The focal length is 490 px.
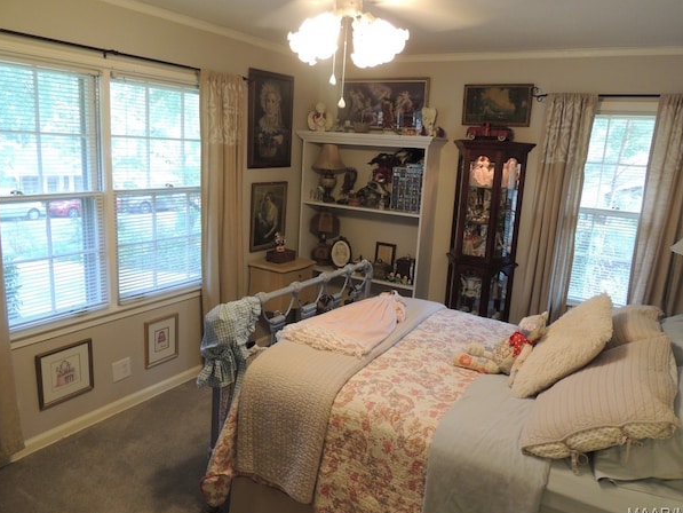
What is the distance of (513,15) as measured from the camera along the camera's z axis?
2.59 meters

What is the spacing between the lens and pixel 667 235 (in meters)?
3.17

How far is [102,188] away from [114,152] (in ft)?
0.73

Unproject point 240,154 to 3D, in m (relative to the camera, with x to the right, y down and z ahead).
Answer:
(-0.73, -0.75, 3.57)

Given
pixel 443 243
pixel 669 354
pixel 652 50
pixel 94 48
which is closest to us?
pixel 669 354

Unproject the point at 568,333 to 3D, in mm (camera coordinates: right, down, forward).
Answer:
(929, 317, 2005)

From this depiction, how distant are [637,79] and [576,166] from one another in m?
0.66

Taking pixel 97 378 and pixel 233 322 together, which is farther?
pixel 97 378

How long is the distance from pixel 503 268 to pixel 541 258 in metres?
0.28

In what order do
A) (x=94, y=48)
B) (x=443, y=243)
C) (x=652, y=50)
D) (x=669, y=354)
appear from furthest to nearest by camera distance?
1. (x=443, y=243)
2. (x=652, y=50)
3. (x=94, y=48)
4. (x=669, y=354)

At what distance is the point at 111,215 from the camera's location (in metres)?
2.91

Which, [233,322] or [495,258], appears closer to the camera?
[233,322]

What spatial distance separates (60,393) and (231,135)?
76.2 inches

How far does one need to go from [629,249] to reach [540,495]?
8.37ft

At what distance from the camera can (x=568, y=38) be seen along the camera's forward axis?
3.04m

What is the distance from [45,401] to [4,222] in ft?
3.28

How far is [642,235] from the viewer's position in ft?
10.7

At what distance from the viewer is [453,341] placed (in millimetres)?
2466

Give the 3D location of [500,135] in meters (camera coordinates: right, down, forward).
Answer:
(1.16, -0.88, 3.57)

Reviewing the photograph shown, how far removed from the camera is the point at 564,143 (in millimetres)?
3421

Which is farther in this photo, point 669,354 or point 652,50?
point 652,50

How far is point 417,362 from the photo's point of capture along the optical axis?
2208 millimetres

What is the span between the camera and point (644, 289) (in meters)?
3.28
